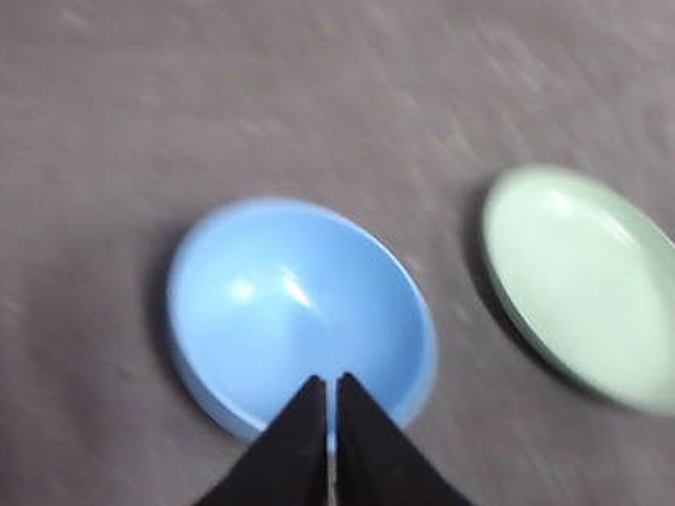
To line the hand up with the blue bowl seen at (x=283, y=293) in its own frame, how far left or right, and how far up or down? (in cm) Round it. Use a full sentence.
To line the gripper up with the blue bowl seen at (x=283, y=293) in its own frame, it should move 3 cm left and 10 cm down.
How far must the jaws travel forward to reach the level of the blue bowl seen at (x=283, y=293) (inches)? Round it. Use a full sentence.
The axial distance from the jaws to the blue bowl seen at (x=283, y=293) is 10 in.
